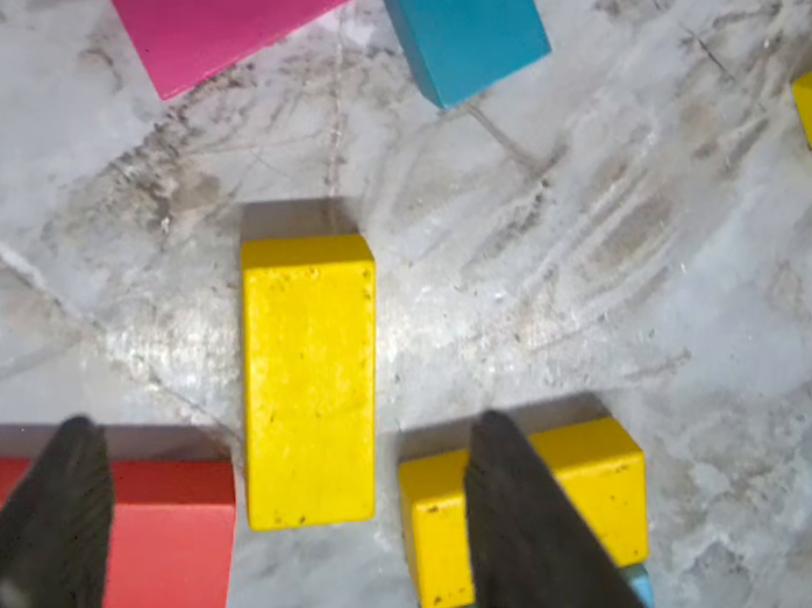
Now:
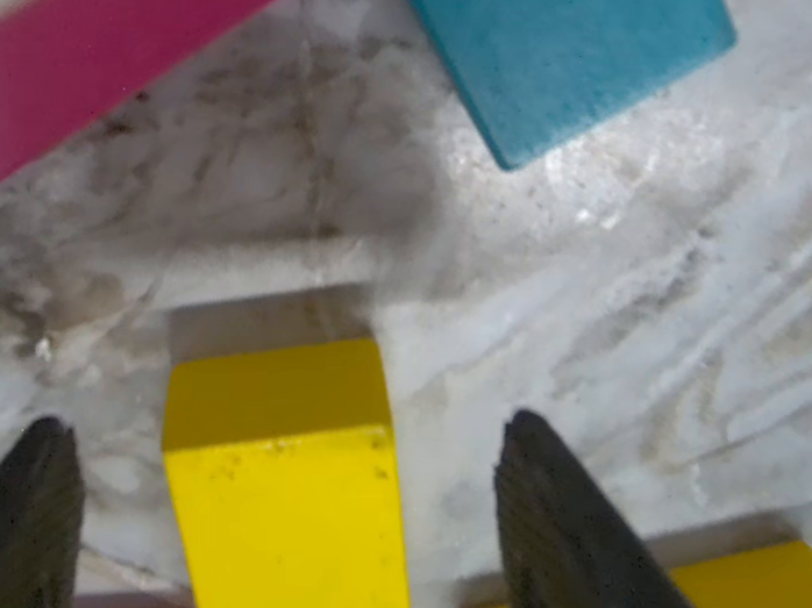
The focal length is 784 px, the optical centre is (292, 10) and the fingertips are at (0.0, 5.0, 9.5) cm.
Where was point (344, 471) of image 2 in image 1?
[347, 291]
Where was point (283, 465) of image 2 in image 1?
[312, 284]
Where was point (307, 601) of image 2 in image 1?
[315, 390]
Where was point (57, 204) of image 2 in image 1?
[192, 127]
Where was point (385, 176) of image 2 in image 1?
[374, 129]
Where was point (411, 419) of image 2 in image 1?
[382, 291]
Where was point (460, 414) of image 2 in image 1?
[408, 293]
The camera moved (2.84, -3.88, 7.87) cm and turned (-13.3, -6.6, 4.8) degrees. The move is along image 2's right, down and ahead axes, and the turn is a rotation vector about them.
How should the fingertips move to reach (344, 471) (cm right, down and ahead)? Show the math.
Match in image 1: (347, 291)
Lens distortion: small
Without the rotation = (347, 291) rotated by (13.3, 6.6, -4.8) degrees = (449, 92)
Shift in y = 92 - 471 = -379 px
Pixels from centre = 92 - 10 = 82 px
Depth = (focal length * move down - pixels from centre * move ahead) / shift = (784 * (-3.88) - 82 * 7.87) / (-379) = (-3041.92 - 645.34) / (-379) = -3687.26 / (-379) = 9.7 cm
Right of the camera: about 0.7 cm
Down from the camera: about 5.3 cm
From the fingertips = (right, down, depth) - fingertips = (0.7, 5.3, 9.7) - (0.0, 5.0, 9.5) = (0.7, 0.3, 0.2) cm
Would the fingertips close on that exact spot? yes
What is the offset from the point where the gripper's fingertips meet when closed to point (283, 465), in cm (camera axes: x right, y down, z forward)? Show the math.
Match in image 1: (312, 284)
Lens distortion: small
Without the rotation = (312, 284) rotated by (13.3, 6.6, -4.8) degrees = (415, 88)
Shift in y = 88 - 465 = -377 px
Pixels from centre = 88 - 10 = 78 px
Depth = (focal length * move down - pixels from centre * move ahead) / shift = (784 * (-3.88) - 78 * 7.87) / (-377) = (-3041.92 - 613.86) / (-377) = -3655.78 / (-377) = 9.7 cm
Right of the camera: about -0.1 cm
Down from the camera: about 5.2 cm
From the fingertips = (right, down, depth) - fingertips = (-0.1, 5.2, 9.7) - (0.0, 5.0, 9.5) = (-0.1, 0.2, 0.2) cm
Would the fingertips close on that exact spot? yes
